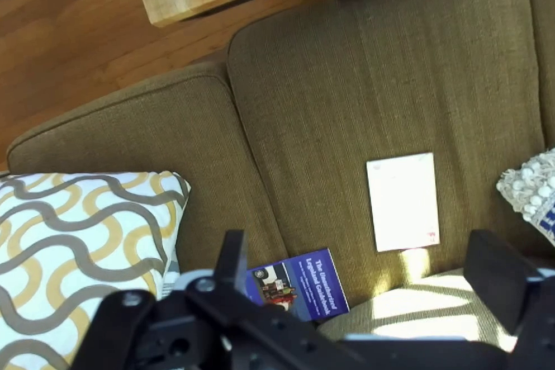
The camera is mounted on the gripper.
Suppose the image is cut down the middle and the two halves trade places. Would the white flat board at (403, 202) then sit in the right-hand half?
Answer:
no
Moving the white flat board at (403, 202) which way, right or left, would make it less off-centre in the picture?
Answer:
left
